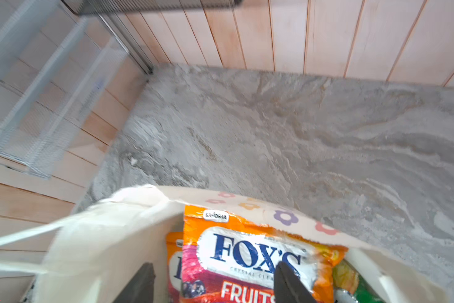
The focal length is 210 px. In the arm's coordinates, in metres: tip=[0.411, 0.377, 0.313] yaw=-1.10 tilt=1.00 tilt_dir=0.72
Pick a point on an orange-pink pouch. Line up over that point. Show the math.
Orange-pink pouch: pixel (229, 298)
Where the gripper would land: (253, 275)
Error right in the image ≈ -0.020 m
Error up in the image ≈ -0.015 m
Image right, in the arm's axes = (cos(yaw), sin(yaw)) = (cos(-1.10), sin(-1.10)) = (0.454, -0.891)
Image up, in the arm's axes = (-sin(yaw), cos(yaw)) = (0.891, 0.454)
Move = error right × image right + error up × image up = -0.020 × (0.454, -0.891) + (-0.015) × (0.891, 0.454) = (-0.022, 0.011) m
Goal = tip + move = (0.411, 0.377) + (-0.022, 0.011) = (0.389, 0.388) m
Length of the move = √((-0.022)² + 0.011²) = 0.025 m
Lined up already (within 0.02 m)? 0.025 ≥ 0.02, so no
